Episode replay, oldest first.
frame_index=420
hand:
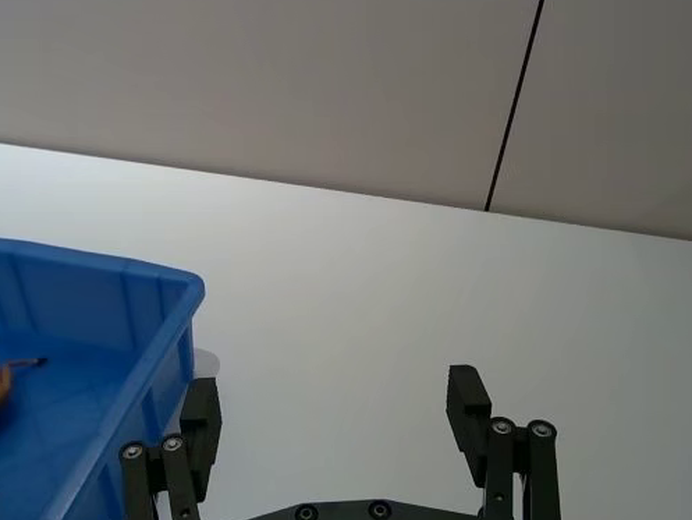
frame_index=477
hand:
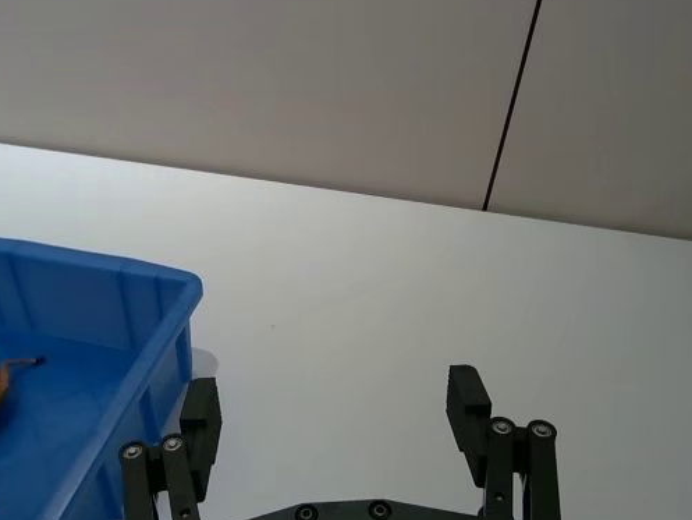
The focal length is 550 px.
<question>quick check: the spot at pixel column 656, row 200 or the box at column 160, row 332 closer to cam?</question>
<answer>the box at column 160, row 332</answer>
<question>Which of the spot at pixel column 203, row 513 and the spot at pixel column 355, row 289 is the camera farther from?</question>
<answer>the spot at pixel column 355, row 289</answer>
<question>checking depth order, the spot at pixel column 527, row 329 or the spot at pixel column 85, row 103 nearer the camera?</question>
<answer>the spot at pixel column 527, row 329</answer>
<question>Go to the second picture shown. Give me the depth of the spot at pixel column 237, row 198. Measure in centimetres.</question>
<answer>about 53.3 cm</answer>
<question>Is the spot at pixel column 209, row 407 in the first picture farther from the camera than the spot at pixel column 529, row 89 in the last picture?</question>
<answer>no</answer>
